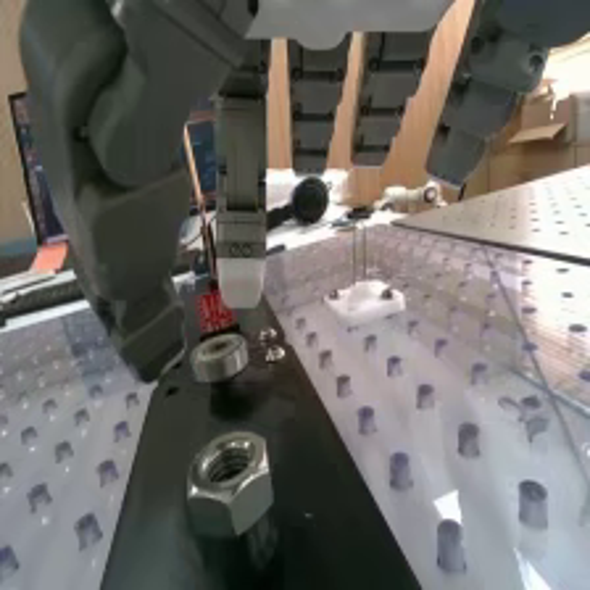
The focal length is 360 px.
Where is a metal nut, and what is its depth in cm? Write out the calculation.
Position in the image: (230, 485)
Opposite edges: (188, 484), (269, 484)
Span in pixels = 269 - 188 = 81 px
Real span ~ 1.8 cm
Depth = focal length * real span / span in pixels = 360 * 1.8 / 81 = 8.0 cm
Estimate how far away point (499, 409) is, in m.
0.12
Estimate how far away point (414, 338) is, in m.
0.18
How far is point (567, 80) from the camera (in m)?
2.50
